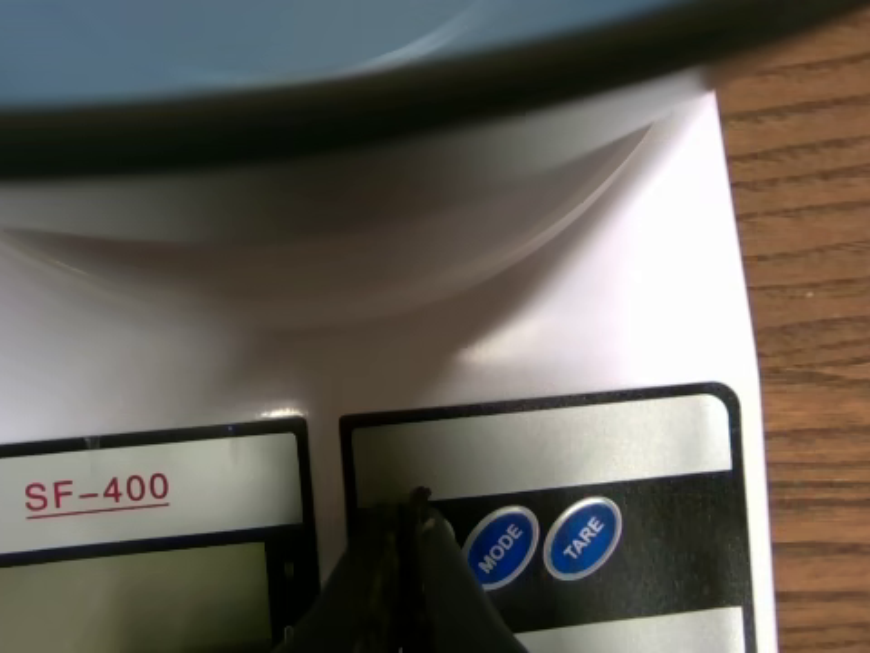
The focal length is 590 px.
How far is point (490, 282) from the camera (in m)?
0.101
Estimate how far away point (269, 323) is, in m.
0.098
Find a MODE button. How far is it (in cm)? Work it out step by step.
Position in the image: (499, 543)
Endpoints: (481, 523), (524, 566)
Size in the image = √((524 − 481)² + (566 − 523)²) = 61 px
Real size ≈ 1.0 cm
Distance from the camera = focal length × real size / size in the image = 590 × 1.0 / 61 = 9.7 cm
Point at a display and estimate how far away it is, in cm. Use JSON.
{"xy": [102, 599], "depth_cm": 9.3}
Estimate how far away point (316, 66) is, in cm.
10.8
